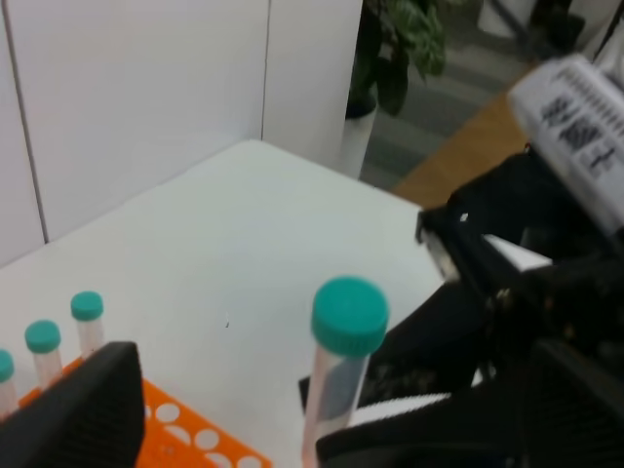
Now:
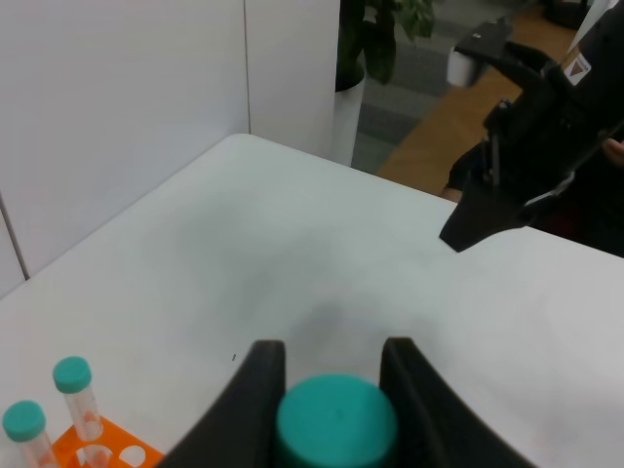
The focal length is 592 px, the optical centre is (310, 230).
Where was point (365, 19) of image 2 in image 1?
[380, 54]
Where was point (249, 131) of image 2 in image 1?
[261, 138]
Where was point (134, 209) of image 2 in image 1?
[149, 192]
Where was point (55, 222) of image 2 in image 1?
[79, 192]
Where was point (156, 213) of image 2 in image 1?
[169, 197]
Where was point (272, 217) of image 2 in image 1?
[273, 212]
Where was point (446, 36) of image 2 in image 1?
[459, 81]
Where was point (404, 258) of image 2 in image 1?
[389, 259]
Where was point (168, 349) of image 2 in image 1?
[168, 311]
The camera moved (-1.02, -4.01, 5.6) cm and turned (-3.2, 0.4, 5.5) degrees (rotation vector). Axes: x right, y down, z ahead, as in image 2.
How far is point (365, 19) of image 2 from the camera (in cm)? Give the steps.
In image 1: (380, 54)
Lens distortion: small
Corrected for the turn = (380, 54) rotated by (3.2, -0.4, -5.5) degrees = (358, 12)
Disparity in x = 358 - 365 = -7 px, too small to triangulate
Estimated depth: about 125.5 cm
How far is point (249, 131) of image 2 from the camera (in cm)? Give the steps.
In image 1: (261, 138)
Lens distortion: small
Corrected for the turn = (261, 138) rotated by (3.2, -0.4, -5.5) degrees = (246, 109)
Disparity in y = 109 - 131 = -22 px
Pixels from centre = 109 - 230 = -121 px
Depth = (focal length * move down - pixels from centre * move ahead) / disparity = (592 * (-4.01) - (-121) * 5.6) / (-22) = (-2373.92 - (-677.6)) / (-22) = -1696.32 / (-22) = 77.1 cm
